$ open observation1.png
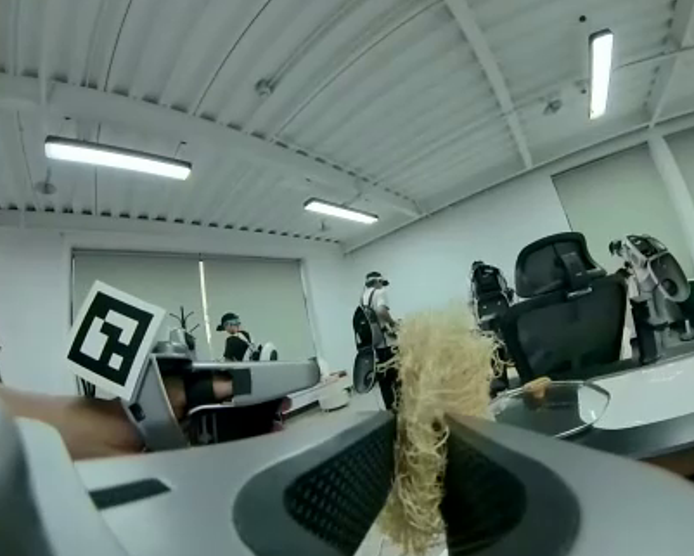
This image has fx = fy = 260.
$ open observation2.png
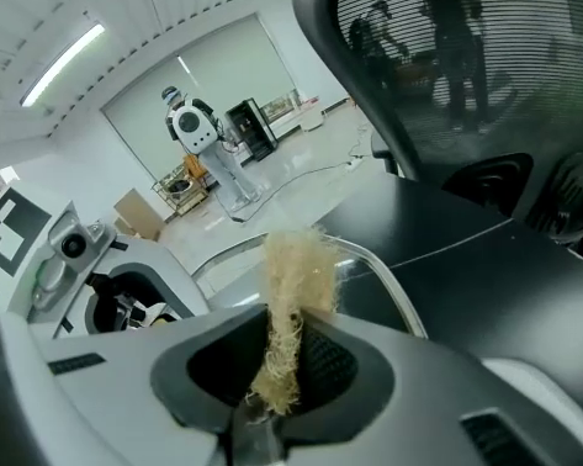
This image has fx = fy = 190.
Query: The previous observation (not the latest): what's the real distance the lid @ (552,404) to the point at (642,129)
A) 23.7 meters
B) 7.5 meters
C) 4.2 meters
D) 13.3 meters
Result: C) 4.2 meters
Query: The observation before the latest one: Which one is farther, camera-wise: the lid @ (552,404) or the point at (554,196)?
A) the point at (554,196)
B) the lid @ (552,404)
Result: A) the point at (554,196)
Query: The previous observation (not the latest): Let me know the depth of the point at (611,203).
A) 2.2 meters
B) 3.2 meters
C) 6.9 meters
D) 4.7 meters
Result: A) 2.2 meters
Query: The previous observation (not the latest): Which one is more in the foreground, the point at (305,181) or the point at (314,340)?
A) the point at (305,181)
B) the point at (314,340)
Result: A) the point at (305,181)
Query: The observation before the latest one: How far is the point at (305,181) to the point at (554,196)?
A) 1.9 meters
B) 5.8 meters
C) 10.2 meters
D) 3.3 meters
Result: D) 3.3 meters
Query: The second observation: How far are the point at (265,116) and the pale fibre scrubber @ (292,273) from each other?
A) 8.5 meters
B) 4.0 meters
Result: B) 4.0 meters
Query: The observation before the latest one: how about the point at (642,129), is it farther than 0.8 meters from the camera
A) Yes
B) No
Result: A) Yes
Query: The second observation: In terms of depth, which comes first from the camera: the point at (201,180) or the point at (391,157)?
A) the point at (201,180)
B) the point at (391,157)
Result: B) the point at (391,157)
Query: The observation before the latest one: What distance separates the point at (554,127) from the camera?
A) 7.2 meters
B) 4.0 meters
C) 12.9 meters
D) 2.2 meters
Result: D) 2.2 meters
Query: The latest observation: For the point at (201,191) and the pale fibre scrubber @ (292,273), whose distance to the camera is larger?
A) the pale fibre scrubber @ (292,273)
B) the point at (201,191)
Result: B) the point at (201,191)
